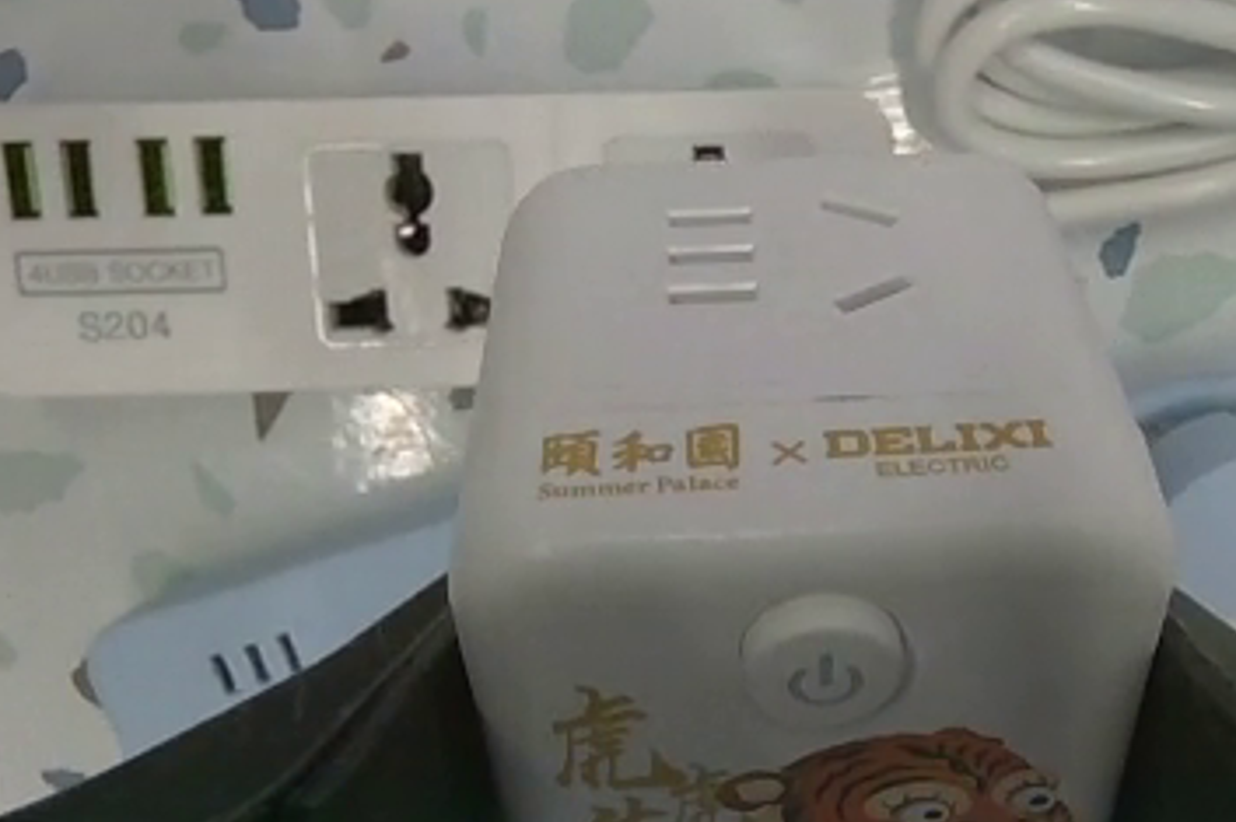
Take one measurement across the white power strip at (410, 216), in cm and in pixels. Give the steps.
Real size ≈ 4.8 cm
Opposite edges: (408, 98), (414, 384)
Size in the image = √((414 - 408)² + (384 - 98)²) = 286 px
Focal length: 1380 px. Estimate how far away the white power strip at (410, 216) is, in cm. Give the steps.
Depth = focal length × real size / size in the image = 1380 × 4.8 / 286 = 23.2 cm
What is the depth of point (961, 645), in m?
0.109
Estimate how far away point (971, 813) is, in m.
0.121
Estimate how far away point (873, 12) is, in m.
0.254
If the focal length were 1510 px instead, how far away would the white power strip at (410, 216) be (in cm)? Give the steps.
Depth = focal length × real size / size in the image = 1510 × 4.8 / 286 = 25.3 cm
